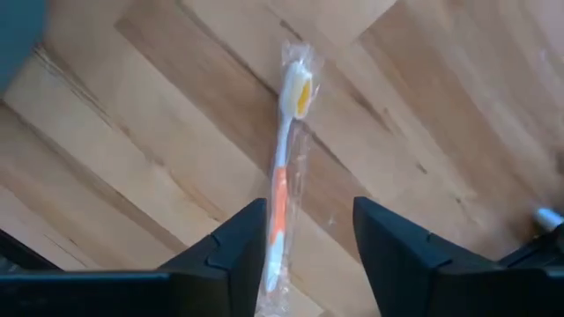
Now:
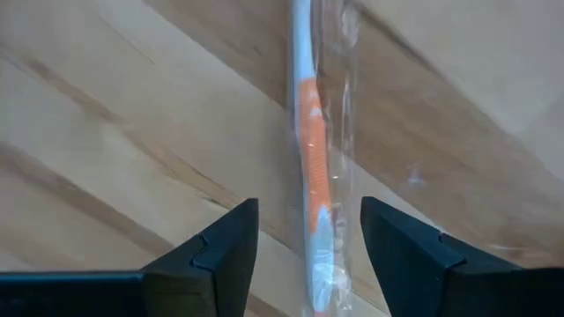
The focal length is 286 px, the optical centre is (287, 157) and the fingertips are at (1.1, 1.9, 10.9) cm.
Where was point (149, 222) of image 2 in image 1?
[172, 229]
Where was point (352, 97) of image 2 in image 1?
[303, 177]
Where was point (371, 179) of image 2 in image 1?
[308, 218]
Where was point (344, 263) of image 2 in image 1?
[287, 264]
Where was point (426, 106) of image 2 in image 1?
[341, 186]
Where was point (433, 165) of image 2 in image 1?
[342, 215]
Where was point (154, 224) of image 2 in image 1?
[175, 230]
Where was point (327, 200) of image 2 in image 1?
[282, 227]
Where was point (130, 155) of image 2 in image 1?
[170, 186]
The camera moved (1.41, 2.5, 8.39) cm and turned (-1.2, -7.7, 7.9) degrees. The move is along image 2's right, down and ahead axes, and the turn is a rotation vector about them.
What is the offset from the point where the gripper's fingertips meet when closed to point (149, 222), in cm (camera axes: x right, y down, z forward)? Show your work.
Same point in image 1: (172, 229)
Lens distortion: small
Without the rotation = (172, 229) rotated by (1.2, 7.7, -7.9) degrees = (225, 232)
Parallax in x = 225 - 149 = 76 px
Pixels from centre = 225 - 287 = -62 px
Depth = (focal length × move right - pixels from centre × move ahead) / parallax = (286 × 1.41 - (-62) × 8.39) / 76 = (403.26 - (-520.18)) / 76 = 923.44 / 76 = 12.2 cm
Right of the camera = (x - centre x) × depth / focal length = (149 - 287) × 12.2 / 286 = -5.9 cm
Down from the camera = (y - centre y) × depth / focal length = (222 - 157) × 12.2 / 286 = 2.8 cm
Offset = (right, down, depth) - fingertips = (-5.9, 2.8, 12.2) - (1.1, 1.9, 10.9) = (-7.0, 0.9, 1.3) cm
If I closed now, would that point be between the fingertips? no
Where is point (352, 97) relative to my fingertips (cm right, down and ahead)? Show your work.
Same point in image 1: (303, 177)
Lens distortion: small
Without the rotation = (303, 177) rotated by (1.2, 7.7, -7.9) degrees = (344, 166)
Parallax in y = 166 - 97 = 69 px
Pixels from centre = 166 - 157 = 9 px
Depth = (focal length × move down - pixels from centre × move ahead) / parallax = (286 × 2.5 - 9 × 8.39) / 69 = (715 - 75.51) / 69 = 639.49 / 69 = 9.3 cm
Right of the camera = (x - centre x) × depth / focal length = (352 - 287) × 9.3 / 286 = 2.1 cm
Down from the camera = (y - centre y) × depth / focal length = (97 - 157) × 9.3 / 286 = -2.0 cm
Offset = (right, down, depth) - fingertips = (2.1, -2.0, 9.3) - (1.1, 1.9, 10.9) = (1.0, -3.9, -1.6) cm
If I closed now, would that point be between the fingertips? no
